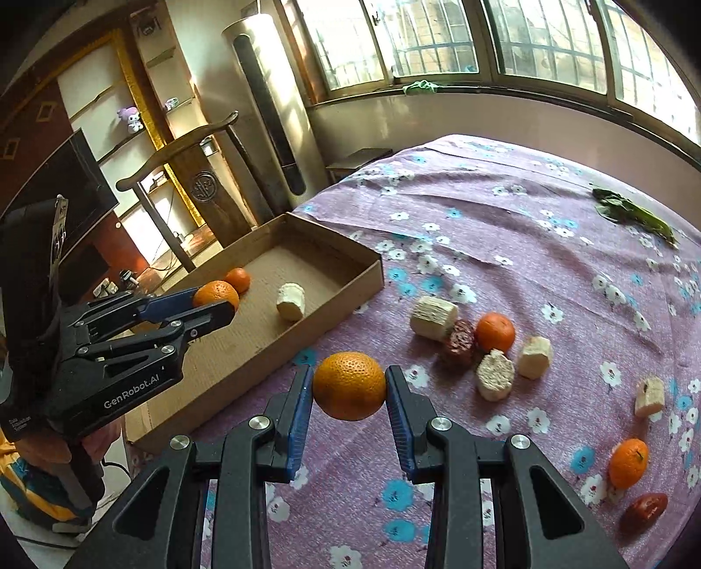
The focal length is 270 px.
Prompt: Please tell me whether pixel 394,173 or pixel 451,304 is farther from the camera. Use a full sentence.
Response: Between pixel 394,173 and pixel 451,304, the one lying at greater depth is pixel 394,173.

Prompt: Depth to pixel 509,241, please. Tell me briefly.
Response: By my estimate, pixel 509,241 is 27.2 cm from the camera.

Prompt: How far is pixel 179,315 from where the picture was taken? Tell me briefly.
Response: Along the camera's viewing axis, pixel 179,315 is 14.5 cm out.

Prompt: closer to camera: pixel 227,425 or pixel 185,116? Use a full sentence.
Response: Between pixel 227,425 and pixel 185,116, the one closer to the camera is pixel 227,425.

Prompt: How far back from the lens is pixel 204,225? Use a full sentence.
Response: The distance from the camera to pixel 204,225 comes out to 181.7 cm.

